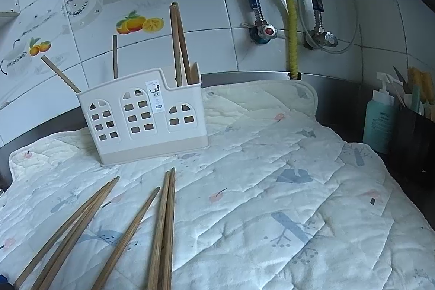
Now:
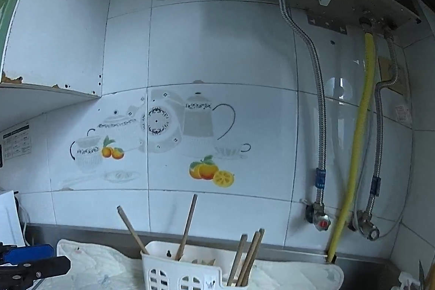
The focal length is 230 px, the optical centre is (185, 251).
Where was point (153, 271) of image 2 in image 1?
[92, 107]
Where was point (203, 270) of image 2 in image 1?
[142, 76]
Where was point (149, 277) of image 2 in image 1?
[91, 117]
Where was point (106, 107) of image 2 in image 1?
[26, 18]
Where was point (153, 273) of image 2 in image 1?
[92, 109]
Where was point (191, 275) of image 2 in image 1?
[131, 88]
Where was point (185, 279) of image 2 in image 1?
[127, 96]
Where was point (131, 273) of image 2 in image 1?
[83, 149]
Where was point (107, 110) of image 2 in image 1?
[27, 19]
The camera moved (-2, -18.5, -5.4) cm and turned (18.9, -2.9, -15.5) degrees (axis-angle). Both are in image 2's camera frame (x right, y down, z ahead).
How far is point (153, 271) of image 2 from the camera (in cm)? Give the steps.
Match in image 1: (92, 107)
Lens distortion: too large to triangulate
Estimated depth ≈ 40.8 cm
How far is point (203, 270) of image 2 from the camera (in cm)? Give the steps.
Match in image 1: (142, 76)
Lens distortion: too large to triangulate
Estimated depth ≈ 36.9 cm
